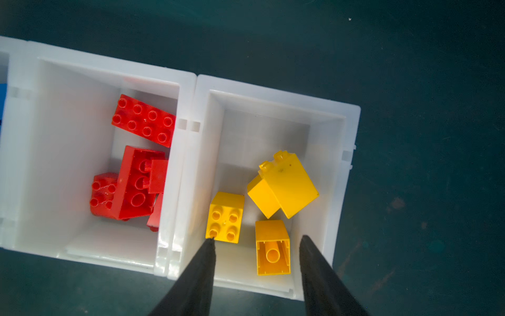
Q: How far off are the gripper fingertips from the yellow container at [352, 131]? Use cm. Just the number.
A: 10.4
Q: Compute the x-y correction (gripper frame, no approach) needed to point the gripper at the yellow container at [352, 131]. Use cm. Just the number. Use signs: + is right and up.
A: (7.5, 3.9)
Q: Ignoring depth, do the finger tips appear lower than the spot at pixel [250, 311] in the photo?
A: no
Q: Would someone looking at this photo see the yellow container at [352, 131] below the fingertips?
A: no
